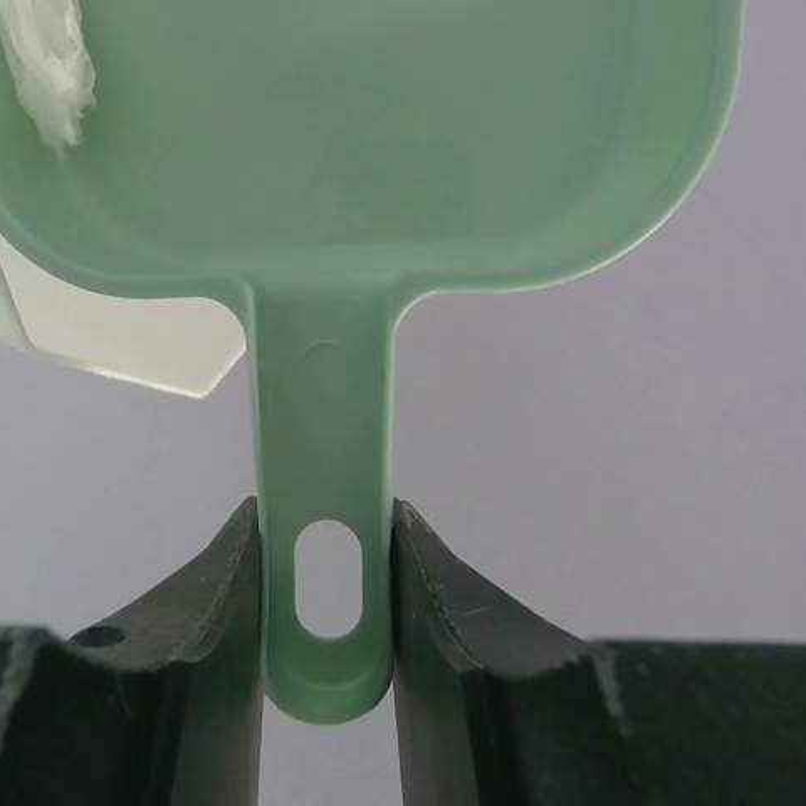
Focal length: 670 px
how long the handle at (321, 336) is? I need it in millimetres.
77
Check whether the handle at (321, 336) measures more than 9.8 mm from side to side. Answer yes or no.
Yes.
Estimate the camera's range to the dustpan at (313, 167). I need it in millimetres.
129
